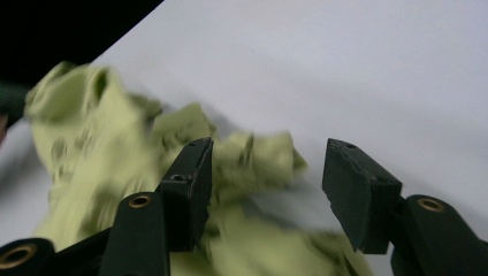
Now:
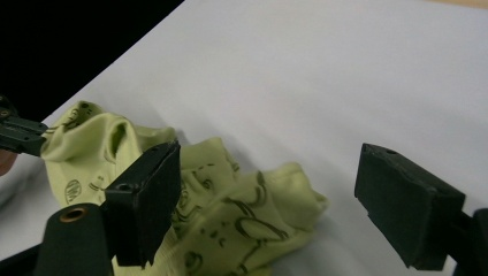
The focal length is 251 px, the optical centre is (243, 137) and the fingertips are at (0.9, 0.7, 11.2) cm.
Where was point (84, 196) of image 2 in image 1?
[70, 154]
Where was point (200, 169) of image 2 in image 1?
[181, 131]
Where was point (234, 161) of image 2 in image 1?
[211, 123]
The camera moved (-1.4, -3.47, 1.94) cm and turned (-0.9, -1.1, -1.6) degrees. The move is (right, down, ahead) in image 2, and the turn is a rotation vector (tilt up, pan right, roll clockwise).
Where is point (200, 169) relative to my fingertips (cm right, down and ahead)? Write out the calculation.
In image 1: (181, 131)
Lens distortion: small
Without the rotation = (181, 131) rotated by (0.9, 1.1, 1.6) degrees = (186, 125)
Disparity in y = 125 − 169 = -44 px
Pixels from centre = 125 − 137 = -12 px
Depth = (focal length × move down − pixels from centre × move ahead) ÷ disparity = (251 × (-3.47) − (-12) × 1.94) ÷ (-44) = (-870.97 − (-23.28)) ÷ (-44) = -847.69 ÷ (-44) = 19.3 cm
Right of the camera = (x − centre x) × depth ÷ focal length = (200 − 243) × 19.3 ÷ 251 = -3.3 cm
Down from the camera = (y − centre y) × depth ÷ focal length = (169 − 137) × 19.3 ÷ 251 = 2.5 cm
From the fingertips = (right, down, depth) − fingertips = (-3.3, 2.5, 19.3) − (0.9, 0.7, 11.2) = (-4.2, 1.8, 8.1) cm
Between the fingers? no
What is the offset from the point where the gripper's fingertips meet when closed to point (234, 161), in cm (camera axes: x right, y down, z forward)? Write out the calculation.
In image 1: (211, 123)
Lens distortion: small
Without the rotation = (211, 123) rotated by (0.9, 1.1, 1.6) degrees = (216, 118)
Disparity in y = 118 − 161 = -43 px
Pixels from centre = 118 − 137 = -19 px
Depth = (focal length × move down − pixels from centre × move ahead) ÷ disparity = (251 × (-3.47) − (-19) × 1.94) ÷ (-43) = (-870.97 − (-36.86)) ÷ (-43) = -834.11 ÷ (-43) = 19.4 cm
Right of the camera = (x − centre x) × depth ÷ focal length = (234 − 243) × 19.4 ÷ 251 = -0.7 cm
Down from the camera = (y − centre y) × depth ÷ focal length = (161 − 137) × 19.4 ÷ 251 = 1.9 cm
From the fingertips = (right, down, depth) − fingertips = (-0.7, 1.9, 19.4) − (0.9, 0.7, 11.2) = (-1.6, 1.2, 8.2) cm
Between the fingers? no
